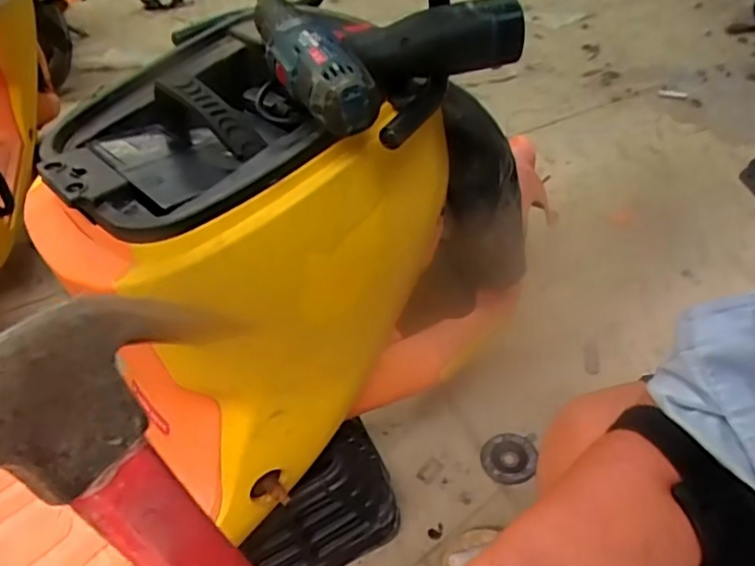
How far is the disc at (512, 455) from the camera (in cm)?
97.9
